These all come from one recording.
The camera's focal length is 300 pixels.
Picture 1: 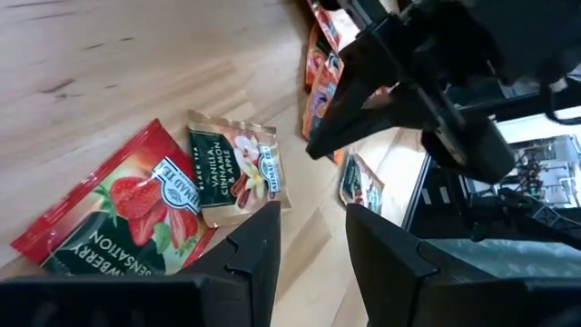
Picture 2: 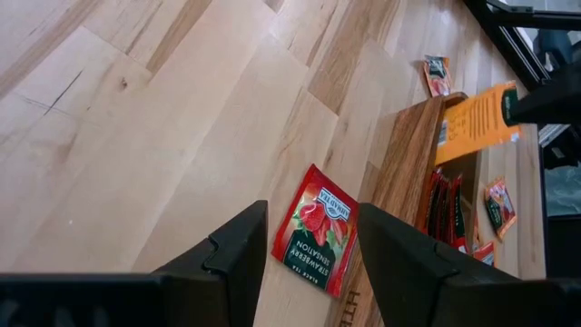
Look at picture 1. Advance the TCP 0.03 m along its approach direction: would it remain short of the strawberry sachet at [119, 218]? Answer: No.
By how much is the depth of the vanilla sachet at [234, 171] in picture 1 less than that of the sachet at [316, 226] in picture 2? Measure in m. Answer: 0.036 m.
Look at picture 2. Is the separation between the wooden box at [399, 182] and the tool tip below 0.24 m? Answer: Yes.
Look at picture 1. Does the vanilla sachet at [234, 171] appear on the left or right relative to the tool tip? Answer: Left.
